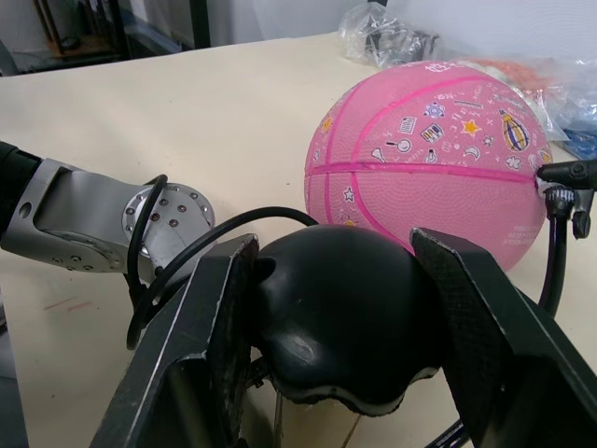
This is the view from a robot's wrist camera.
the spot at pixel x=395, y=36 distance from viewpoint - 0.681m
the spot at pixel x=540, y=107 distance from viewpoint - 0.493m
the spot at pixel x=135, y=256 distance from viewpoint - 0.220m
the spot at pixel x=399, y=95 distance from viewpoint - 0.233m
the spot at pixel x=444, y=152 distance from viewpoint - 0.213m
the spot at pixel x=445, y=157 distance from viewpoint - 0.212m
